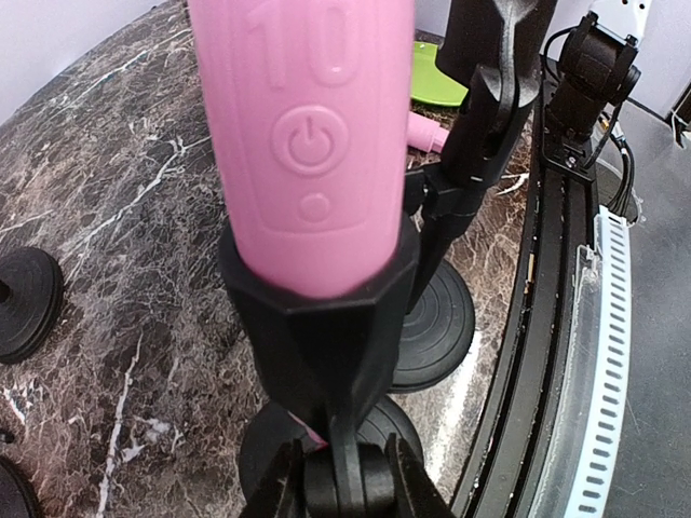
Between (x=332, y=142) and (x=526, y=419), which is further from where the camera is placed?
(x=526, y=419)

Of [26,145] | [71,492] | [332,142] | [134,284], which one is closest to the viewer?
[332,142]

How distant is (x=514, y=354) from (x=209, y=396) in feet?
0.721

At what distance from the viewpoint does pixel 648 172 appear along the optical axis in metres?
0.365

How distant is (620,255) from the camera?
293 mm

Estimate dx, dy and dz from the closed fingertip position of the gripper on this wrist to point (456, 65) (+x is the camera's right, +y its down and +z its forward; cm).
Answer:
(4.4, -13.0, 3.4)

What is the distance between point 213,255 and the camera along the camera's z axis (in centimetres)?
27.9

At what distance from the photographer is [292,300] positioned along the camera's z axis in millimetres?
62

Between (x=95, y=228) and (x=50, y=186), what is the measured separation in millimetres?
108

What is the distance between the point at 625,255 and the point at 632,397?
14.5 cm

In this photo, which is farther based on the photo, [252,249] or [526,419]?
[526,419]

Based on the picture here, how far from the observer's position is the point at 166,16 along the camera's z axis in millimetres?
525

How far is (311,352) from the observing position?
66mm

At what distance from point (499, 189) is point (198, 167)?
28.6 cm

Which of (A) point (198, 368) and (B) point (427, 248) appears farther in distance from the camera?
(A) point (198, 368)

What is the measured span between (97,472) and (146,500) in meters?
0.042

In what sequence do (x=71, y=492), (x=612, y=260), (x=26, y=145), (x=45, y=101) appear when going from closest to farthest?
(x=71, y=492), (x=612, y=260), (x=26, y=145), (x=45, y=101)

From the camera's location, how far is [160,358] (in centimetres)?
23.5

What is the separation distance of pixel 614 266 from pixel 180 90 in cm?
51.6

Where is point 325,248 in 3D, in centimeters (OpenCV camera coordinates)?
(-0.2, -0.2, 5.9)

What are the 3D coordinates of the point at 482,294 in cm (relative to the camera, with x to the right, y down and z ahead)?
(11.2, 2.6, 27.0)

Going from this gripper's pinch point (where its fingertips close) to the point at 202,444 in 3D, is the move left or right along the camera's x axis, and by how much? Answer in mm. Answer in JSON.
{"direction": "left", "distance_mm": 89}

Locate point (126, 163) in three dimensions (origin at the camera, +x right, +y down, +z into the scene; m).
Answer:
(-0.214, -0.099, 0.329)

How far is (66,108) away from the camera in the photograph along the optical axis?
0.385 metres

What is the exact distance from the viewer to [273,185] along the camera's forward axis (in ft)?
0.174

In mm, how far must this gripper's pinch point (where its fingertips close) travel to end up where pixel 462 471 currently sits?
161

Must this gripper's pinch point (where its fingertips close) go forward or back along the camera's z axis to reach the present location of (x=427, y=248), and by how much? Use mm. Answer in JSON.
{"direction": "forward", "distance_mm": 101}
